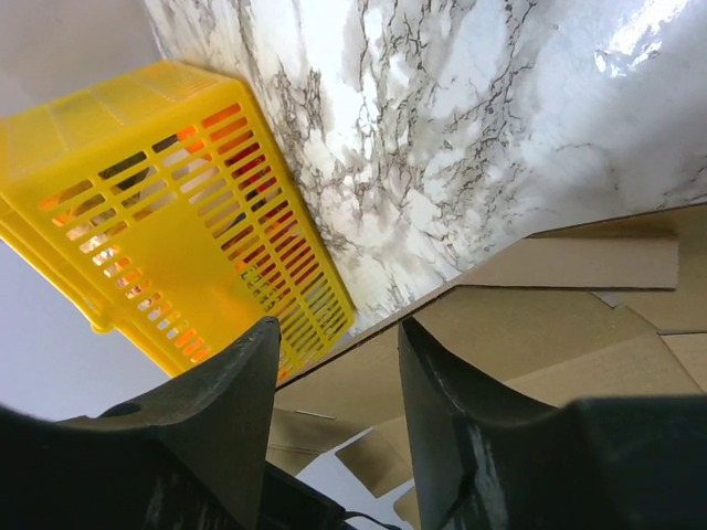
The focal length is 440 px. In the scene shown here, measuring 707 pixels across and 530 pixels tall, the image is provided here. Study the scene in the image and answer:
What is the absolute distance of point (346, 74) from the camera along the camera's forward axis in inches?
10.62

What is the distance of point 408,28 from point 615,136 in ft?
0.350

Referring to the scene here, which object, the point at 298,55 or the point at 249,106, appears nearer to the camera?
the point at 298,55

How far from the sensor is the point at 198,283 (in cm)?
45.4

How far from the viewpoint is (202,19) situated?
41.3 cm

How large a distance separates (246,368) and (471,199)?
7.17 inches

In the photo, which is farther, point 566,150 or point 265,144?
point 265,144

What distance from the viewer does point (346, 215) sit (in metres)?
0.430

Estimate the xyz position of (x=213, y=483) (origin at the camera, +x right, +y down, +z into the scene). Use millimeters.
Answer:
(-26, 40, 79)

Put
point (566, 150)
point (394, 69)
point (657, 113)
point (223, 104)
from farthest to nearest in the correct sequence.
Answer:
point (223, 104)
point (394, 69)
point (566, 150)
point (657, 113)

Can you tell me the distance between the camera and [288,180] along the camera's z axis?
0.487 meters

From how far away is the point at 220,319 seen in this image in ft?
1.607

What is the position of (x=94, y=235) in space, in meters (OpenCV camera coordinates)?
(-0.226, -0.027, 0.370)

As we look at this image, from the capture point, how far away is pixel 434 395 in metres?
0.081

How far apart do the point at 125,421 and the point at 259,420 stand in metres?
0.054

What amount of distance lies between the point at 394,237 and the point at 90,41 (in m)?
0.506

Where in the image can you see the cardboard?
(552, 332)

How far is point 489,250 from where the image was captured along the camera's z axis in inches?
10.36
